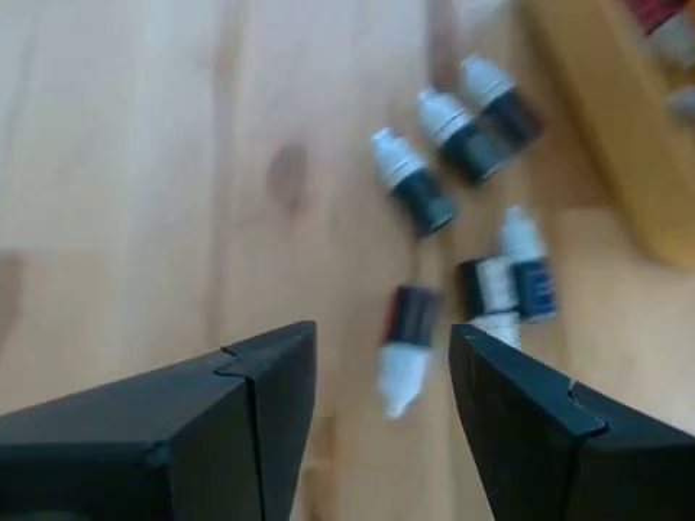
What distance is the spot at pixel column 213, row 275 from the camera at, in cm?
18.5
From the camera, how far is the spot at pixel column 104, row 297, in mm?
177
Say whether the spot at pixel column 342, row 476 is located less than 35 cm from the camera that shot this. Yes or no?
yes
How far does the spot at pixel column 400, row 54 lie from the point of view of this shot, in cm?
22.6
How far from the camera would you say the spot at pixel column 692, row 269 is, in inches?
8.4
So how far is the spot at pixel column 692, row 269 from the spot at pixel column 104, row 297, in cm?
25.4
